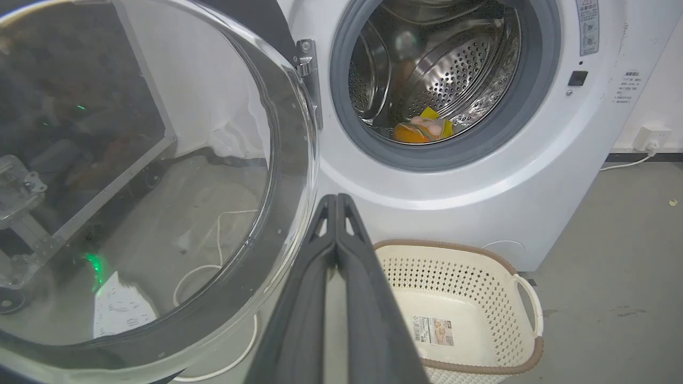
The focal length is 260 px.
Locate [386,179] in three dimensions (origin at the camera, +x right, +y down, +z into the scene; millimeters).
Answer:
(92, -12, 516)

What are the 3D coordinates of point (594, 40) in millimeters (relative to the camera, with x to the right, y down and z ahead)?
(363, -207, 346)

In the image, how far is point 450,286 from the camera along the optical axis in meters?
0.608

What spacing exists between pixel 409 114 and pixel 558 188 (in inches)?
17.58

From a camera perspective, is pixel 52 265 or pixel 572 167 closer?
pixel 572 167

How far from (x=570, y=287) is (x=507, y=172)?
1.314 feet

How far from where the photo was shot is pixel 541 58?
1.207 feet

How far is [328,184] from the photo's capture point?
1.656 feet

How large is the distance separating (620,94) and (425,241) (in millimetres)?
406

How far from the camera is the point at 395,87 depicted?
783mm

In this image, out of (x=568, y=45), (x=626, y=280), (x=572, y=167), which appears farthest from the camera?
(x=626, y=280)

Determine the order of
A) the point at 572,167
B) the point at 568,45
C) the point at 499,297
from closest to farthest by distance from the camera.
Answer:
the point at 568,45, the point at 572,167, the point at 499,297

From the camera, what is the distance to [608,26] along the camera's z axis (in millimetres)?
331

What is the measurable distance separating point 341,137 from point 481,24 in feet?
1.644

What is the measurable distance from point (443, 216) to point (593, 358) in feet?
1.367

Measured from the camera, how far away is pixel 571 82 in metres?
0.384

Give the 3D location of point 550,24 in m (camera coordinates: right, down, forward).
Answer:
(0.290, -0.223, 0.340)

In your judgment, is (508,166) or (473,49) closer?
(508,166)

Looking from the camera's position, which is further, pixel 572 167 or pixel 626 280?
pixel 626 280

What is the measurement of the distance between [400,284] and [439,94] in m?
0.550

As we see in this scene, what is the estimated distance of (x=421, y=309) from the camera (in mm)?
599

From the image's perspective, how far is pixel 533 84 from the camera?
39.0cm

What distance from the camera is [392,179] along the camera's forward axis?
51.5 centimetres
